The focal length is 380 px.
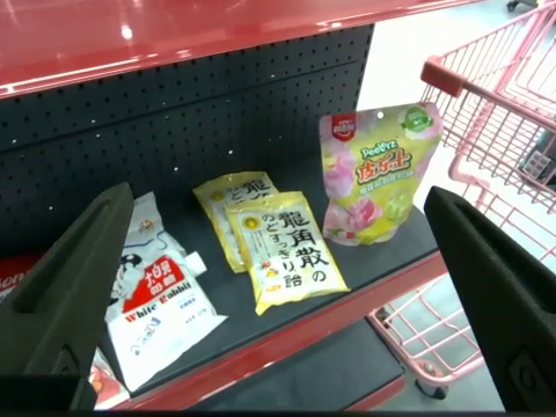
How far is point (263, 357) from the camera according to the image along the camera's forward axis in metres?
0.483

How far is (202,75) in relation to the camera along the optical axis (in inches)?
20.84

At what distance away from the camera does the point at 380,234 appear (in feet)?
1.886

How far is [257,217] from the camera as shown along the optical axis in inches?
22.59

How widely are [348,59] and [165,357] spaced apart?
52.8 cm

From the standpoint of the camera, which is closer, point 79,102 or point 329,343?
point 79,102

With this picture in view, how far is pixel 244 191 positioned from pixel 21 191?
12.65 inches

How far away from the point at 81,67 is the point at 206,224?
44.2cm

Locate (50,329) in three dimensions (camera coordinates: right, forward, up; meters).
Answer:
(-0.045, 0.072, -0.024)

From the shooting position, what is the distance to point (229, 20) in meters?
0.180

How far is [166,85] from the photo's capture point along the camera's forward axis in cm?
51.1

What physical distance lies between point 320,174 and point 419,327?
61.5cm

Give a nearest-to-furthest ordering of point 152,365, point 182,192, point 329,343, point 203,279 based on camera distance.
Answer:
point 152,365 → point 203,279 → point 182,192 → point 329,343

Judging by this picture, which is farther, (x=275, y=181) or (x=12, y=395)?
(x=275, y=181)

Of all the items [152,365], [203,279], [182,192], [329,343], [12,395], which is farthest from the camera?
[329,343]

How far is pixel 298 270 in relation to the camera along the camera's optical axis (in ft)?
1.689

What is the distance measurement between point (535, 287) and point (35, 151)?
1.775 ft

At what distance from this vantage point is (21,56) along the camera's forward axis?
146 millimetres

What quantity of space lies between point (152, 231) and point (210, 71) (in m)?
0.238

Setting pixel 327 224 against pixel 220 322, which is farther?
pixel 327 224

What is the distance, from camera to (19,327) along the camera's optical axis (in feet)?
0.233

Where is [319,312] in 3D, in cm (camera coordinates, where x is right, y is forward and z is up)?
(5.3, 50.7, -13.8)

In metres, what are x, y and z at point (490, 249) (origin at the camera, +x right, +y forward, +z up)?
(0.055, 0.102, -0.011)
